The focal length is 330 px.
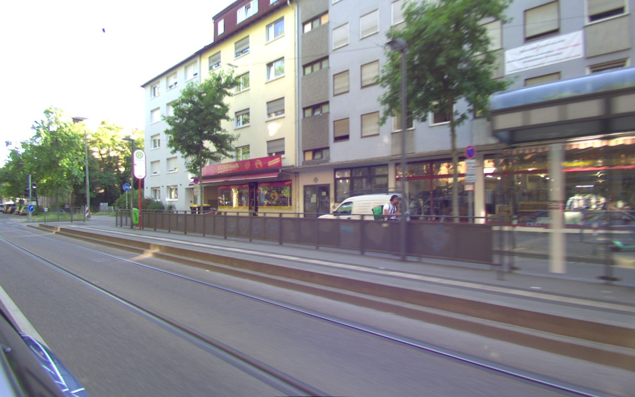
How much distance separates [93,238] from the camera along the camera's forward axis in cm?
1338

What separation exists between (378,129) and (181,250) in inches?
504

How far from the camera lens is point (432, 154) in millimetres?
14691

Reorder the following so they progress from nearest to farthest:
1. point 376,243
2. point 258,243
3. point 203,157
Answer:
point 376,243 < point 258,243 < point 203,157

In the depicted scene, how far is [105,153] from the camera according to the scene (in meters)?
62.0

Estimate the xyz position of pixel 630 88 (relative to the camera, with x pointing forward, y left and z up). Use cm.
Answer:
(384, -369, 123)

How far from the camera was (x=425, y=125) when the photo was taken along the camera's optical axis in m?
16.2

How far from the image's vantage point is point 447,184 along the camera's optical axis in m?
23.2

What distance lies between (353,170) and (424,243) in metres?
12.9

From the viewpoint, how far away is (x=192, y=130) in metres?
20.9

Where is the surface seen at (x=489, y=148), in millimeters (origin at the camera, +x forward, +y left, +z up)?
(13154, -7054, 1880)

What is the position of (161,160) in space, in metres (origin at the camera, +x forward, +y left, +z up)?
(35.26, 16.19, 3.80)

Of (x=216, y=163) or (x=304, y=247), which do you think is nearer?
(x=304, y=247)

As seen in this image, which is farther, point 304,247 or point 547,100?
point 304,247

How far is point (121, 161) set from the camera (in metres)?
58.5

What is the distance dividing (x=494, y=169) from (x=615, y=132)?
10.0 meters

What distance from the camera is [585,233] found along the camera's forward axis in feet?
39.3

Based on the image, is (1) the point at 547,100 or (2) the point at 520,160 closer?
(1) the point at 547,100

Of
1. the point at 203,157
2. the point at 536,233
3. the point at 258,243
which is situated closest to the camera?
the point at 258,243

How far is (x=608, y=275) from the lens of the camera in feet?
20.9

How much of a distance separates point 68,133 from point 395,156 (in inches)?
1802

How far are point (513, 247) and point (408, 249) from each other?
6.44ft

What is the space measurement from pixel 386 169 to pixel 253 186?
14179 millimetres
